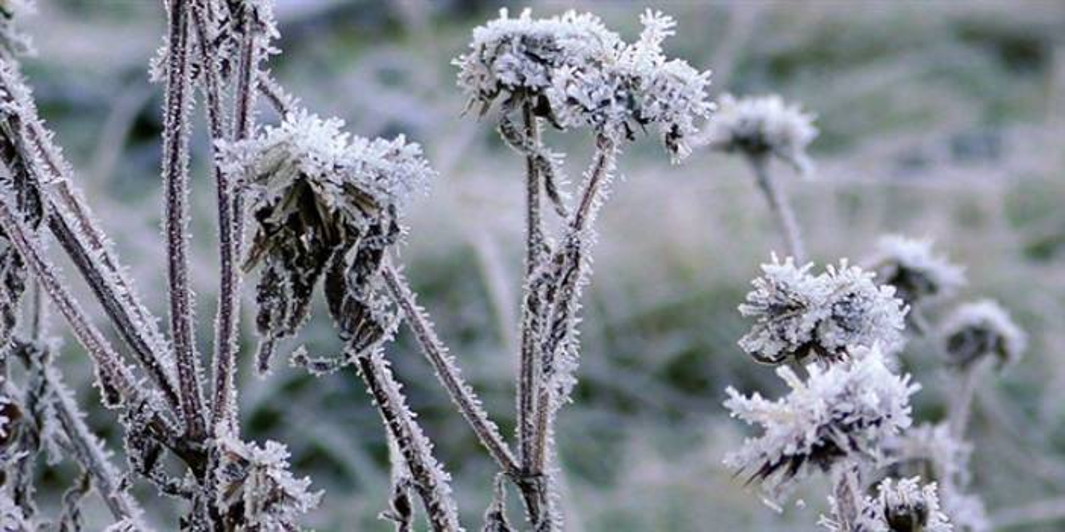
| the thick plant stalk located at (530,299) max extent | 3 inches. |
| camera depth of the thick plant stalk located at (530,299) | 16 inches. |
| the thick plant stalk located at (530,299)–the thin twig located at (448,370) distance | 1 inch. |
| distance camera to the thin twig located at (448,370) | 16 inches. |
